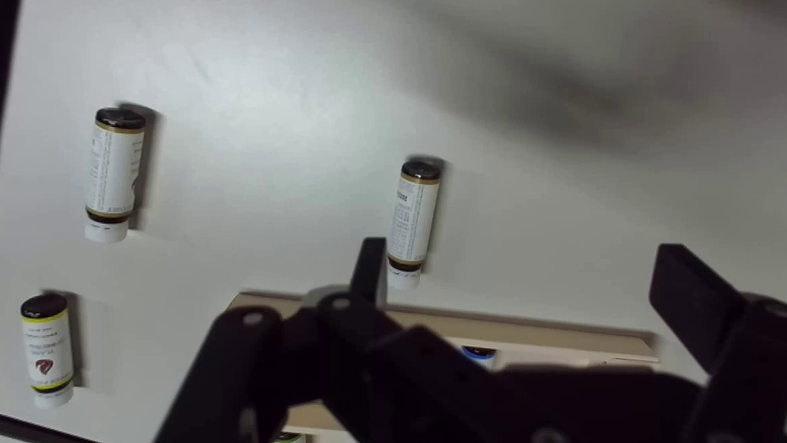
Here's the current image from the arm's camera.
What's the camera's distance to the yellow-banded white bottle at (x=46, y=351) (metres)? Roughly 0.32 meters.
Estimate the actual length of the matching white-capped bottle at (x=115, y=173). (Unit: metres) It's 0.08 meters long.
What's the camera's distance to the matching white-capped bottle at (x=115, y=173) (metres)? 0.28 meters or so.
